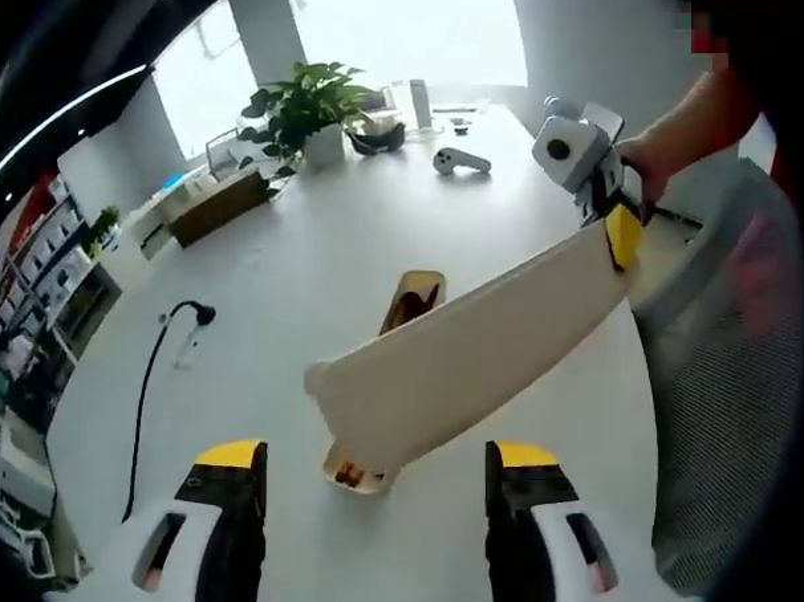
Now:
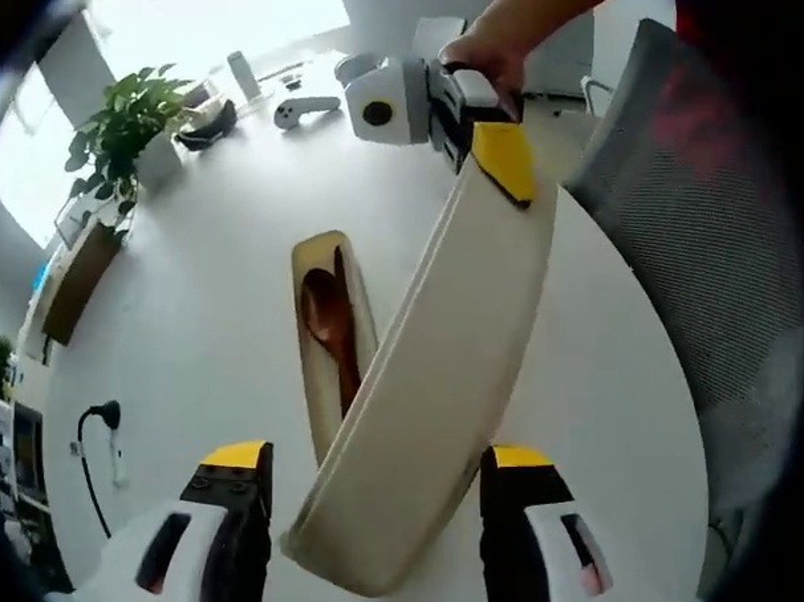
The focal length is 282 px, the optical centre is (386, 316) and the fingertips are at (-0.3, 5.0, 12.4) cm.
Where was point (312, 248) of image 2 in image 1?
[419, 277]
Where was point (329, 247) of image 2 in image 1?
[432, 281]
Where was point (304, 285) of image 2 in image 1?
[400, 301]
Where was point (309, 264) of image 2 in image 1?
[411, 287]
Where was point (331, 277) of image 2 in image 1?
[421, 304]
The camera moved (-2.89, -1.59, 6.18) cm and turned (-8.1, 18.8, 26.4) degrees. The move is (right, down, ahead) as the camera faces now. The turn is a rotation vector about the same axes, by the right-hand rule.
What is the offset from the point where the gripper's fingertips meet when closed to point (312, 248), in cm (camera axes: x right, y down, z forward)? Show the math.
Match in image 1: (419, 277)
Lens distortion: too large to triangulate
Estimated depth ~ 22.3 cm
Right of the camera ~ -6.2 cm
Down from the camera ~ -5.6 cm
From the fingertips = (right, down, depth) - fingertips = (-6.2, -5.6, 22.3) - (-0.3, 5.0, 12.4) = (-5.9, -10.6, 9.9) cm
Would closing now pinch that exact spot? no
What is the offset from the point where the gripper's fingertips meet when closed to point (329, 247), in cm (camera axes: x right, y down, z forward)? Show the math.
Match in image 1: (432, 281)
Lens distortion: too large to triangulate
Estimated depth ~ 22.2 cm
Right of the camera ~ -4.7 cm
Down from the camera ~ -5.6 cm
From the fingertips = (right, down, depth) - fingertips = (-4.7, -5.6, 22.2) - (-0.3, 5.0, 12.4) = (-4.4, -10.6, 9.8) cm
Would closing now pinch that exact spot? no
